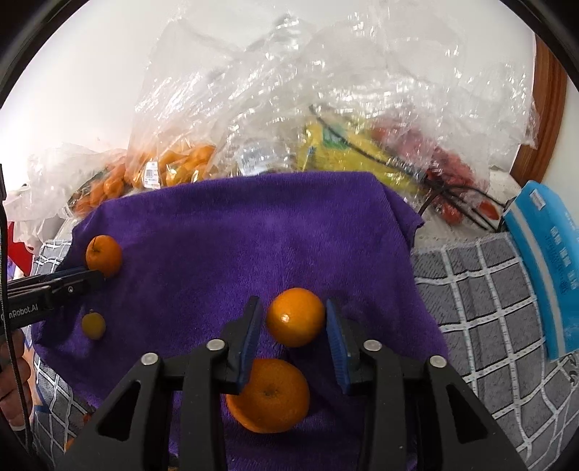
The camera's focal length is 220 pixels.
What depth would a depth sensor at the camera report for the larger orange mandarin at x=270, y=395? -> 8.5 cm.
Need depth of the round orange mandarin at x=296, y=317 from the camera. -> 10.3 cm.
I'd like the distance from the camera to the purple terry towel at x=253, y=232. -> 18.9 cm.
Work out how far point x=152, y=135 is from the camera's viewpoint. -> 23.8 cm.
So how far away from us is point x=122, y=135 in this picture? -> 28.2 cm.
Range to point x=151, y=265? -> 17.9 cm.
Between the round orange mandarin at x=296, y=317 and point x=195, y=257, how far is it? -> 11.9 cm.
